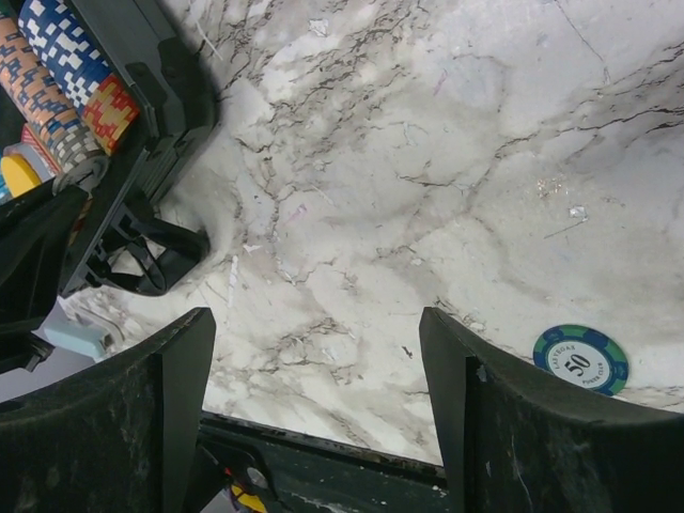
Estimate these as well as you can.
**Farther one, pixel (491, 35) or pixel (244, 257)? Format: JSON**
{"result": "pixel (244, 257)"}

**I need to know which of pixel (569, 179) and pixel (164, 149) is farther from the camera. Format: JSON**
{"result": "pixel (164, 149)"}

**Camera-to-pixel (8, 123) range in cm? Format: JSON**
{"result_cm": 34.2}

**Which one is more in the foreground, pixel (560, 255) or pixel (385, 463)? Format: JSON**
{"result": "pixel (560, 255)"}

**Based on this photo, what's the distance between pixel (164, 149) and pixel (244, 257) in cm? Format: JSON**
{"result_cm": 10.3}

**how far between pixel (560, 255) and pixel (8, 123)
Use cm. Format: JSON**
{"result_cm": 38.7}

